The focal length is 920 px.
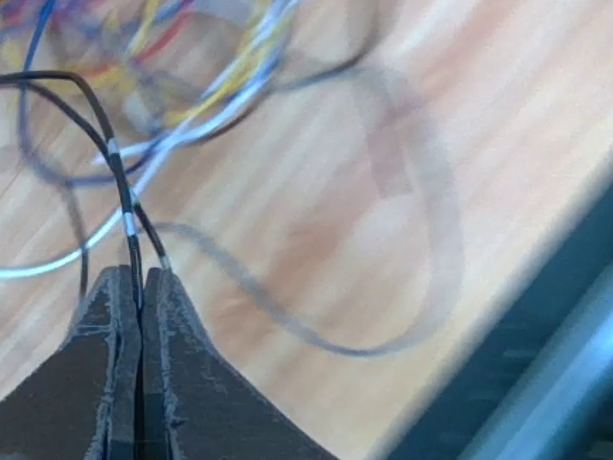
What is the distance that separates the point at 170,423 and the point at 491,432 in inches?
11.03

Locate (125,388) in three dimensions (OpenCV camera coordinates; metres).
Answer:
(-0.019, 0.016, 0.094)

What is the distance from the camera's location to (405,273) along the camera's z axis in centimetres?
33.0

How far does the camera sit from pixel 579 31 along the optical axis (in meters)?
0.354

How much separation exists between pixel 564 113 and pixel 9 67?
0.654ft

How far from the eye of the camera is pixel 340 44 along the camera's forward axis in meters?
0.321

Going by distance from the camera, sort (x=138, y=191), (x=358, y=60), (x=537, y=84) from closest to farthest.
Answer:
(x=138, y=191) < (x=358, y=60) < (x=537, y=84)

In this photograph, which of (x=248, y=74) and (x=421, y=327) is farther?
(x=421, y=327)

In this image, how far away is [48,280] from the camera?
11.25 inches

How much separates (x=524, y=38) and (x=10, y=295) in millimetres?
203

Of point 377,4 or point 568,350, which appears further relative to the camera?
point 568,350

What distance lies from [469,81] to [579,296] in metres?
0.091

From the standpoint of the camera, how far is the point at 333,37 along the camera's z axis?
32.0cm

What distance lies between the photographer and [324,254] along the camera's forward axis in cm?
31.9

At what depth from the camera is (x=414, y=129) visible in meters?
0.331

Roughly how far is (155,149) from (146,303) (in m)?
0.179

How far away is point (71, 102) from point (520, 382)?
0.624 ft

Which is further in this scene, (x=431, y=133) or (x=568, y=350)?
(x=568, y=350)

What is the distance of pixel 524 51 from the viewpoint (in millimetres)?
346

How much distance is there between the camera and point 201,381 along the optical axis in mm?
97

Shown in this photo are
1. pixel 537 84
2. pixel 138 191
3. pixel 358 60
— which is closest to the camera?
pixel 138 191

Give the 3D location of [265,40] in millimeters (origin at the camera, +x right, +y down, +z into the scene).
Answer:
(-15, -64, 311)

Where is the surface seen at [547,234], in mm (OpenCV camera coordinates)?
(84, 1, 350)
